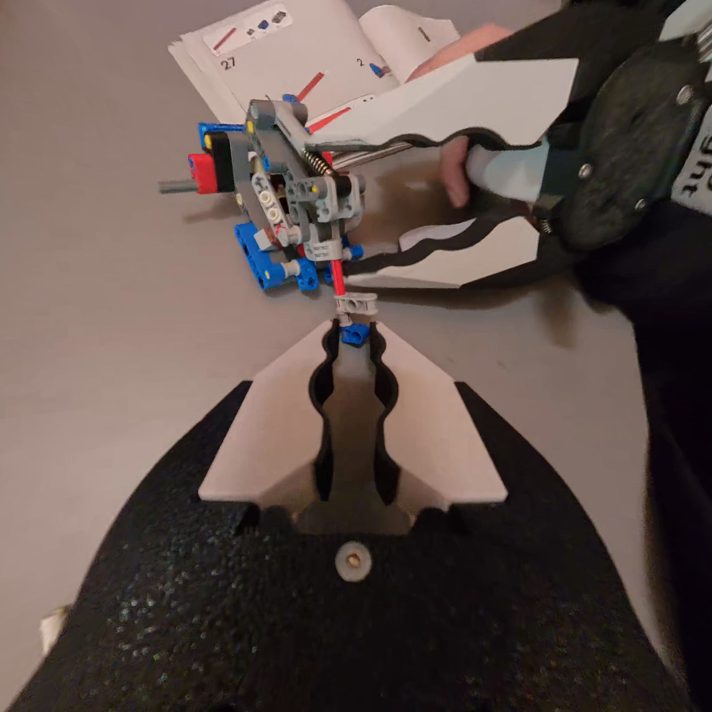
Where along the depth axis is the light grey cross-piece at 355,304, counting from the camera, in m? I'd estimate 0.137m.
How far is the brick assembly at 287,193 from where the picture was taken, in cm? I'd estimate 12.3cm.
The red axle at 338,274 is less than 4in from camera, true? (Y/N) N
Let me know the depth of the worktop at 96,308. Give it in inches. About 4.9in.
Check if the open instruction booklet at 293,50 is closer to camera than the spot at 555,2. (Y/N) Y
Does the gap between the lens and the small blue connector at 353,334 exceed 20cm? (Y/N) N
